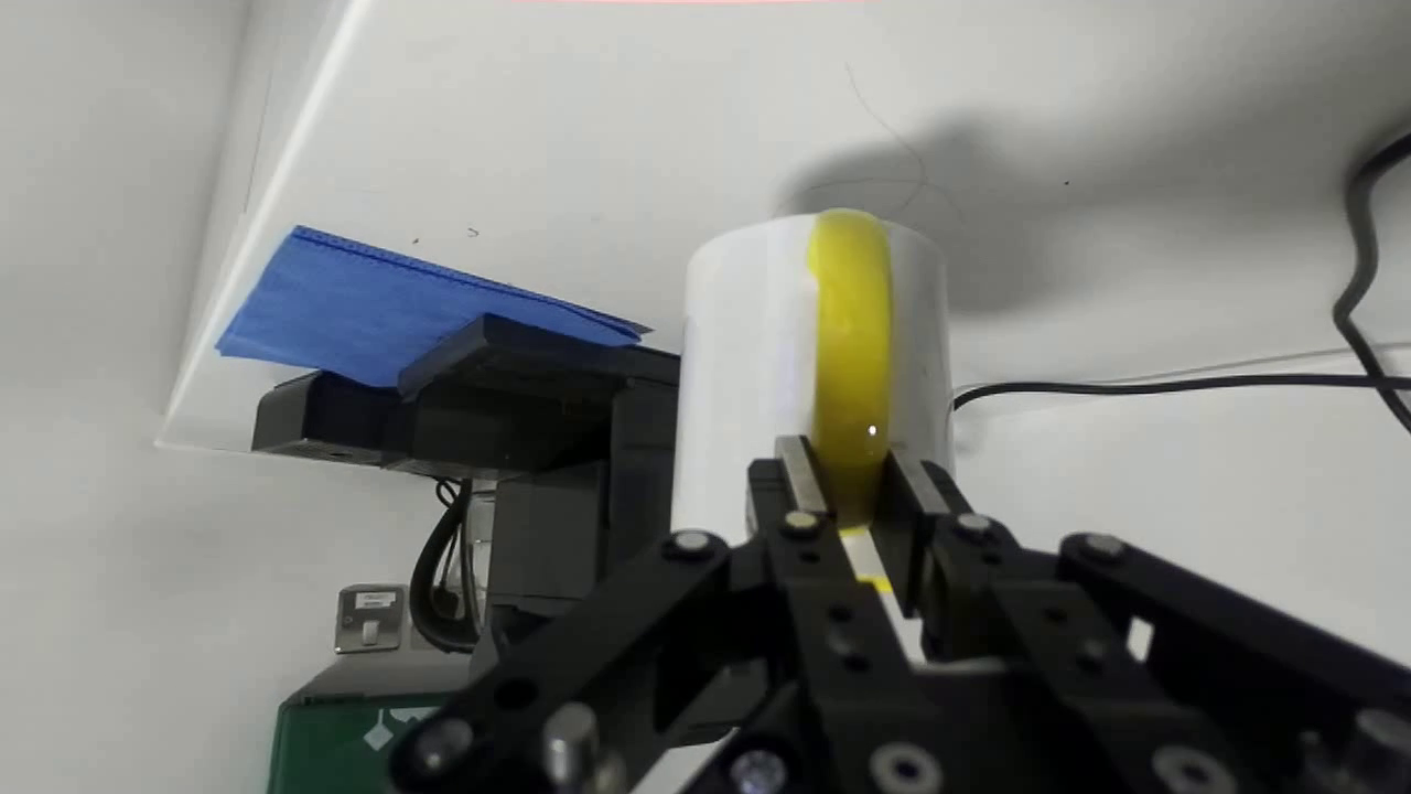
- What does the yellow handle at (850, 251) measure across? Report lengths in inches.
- 0.6 in
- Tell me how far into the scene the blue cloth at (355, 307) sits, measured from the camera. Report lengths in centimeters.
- 43.6 cm
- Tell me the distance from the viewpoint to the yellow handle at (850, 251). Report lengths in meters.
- 0.166 m
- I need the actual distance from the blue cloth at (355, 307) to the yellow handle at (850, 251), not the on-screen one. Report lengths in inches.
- 14.0 in
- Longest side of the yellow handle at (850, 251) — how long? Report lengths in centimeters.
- 7.2 cm
